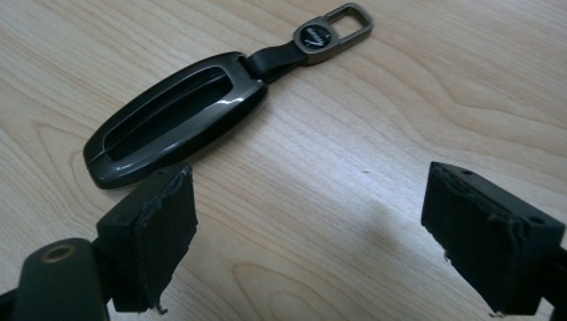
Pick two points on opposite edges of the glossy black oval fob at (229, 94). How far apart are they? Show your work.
Physical size ≈ 3.4 cm
Opposite edges: (206, 58), (244, 118)
Size in the image = sqrt((244 - 206)^2 + (118 - 58)^2) = 71 px
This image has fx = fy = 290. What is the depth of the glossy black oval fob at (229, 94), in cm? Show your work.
Distance = focal length * physical size / size in the image = 290 * 3.4 / 71 = 13.9 cm
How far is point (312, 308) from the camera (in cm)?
11.8
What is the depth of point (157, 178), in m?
0.08
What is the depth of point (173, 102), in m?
0.13
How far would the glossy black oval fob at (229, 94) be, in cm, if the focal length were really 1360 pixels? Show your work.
Distance = focal length * physical size / size in the image = 1360 * 3.4 / 71 = 65.1 cm
